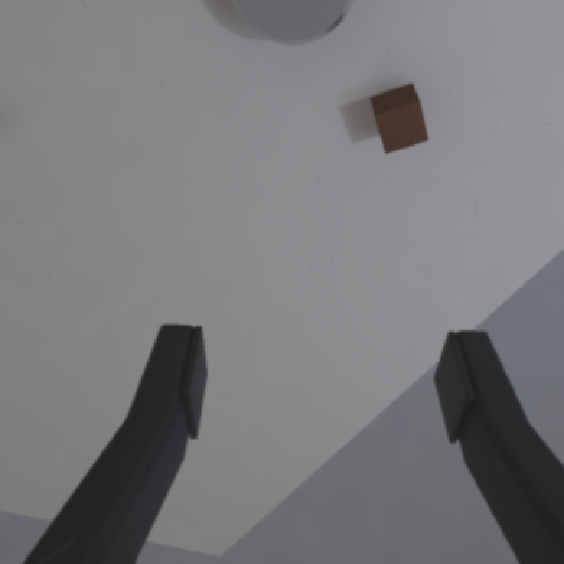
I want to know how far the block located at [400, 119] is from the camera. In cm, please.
Approx. 39 centimetres
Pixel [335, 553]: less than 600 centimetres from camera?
Yes
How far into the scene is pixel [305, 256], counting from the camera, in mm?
Approx. 521 millimetres
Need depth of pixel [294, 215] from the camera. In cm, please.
Approx. 49 centimetres
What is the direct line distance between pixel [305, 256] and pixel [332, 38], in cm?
Approx. 20 centimetres
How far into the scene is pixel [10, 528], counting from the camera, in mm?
Approx. 2421 millimetres
